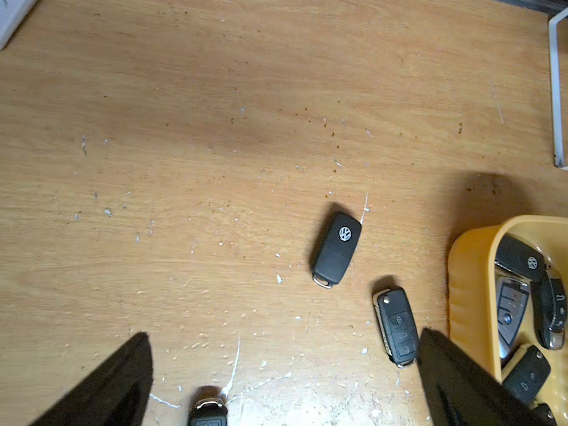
Query: If this image is rotated 90 degrees clockwise, would the buttons-up fob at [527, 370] end up above or below the gripper?
Result: below
Query: Suppose a hand passes sideways just in front of the lens, blocking the black car key at [391, 300] later than the buttons-up fob. From which side, left or right, did it enter?
Result: right
